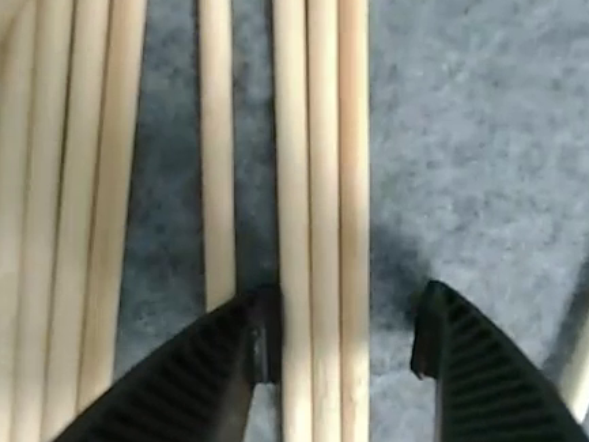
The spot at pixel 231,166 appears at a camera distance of 11.5 cm.
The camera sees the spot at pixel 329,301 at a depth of 12.0 cm.
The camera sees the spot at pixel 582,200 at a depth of 12.2 cm.
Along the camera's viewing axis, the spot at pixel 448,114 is 11.7 cm out.
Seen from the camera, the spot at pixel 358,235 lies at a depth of 11.9 cm.
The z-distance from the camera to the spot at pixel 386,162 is 11.8 cm.
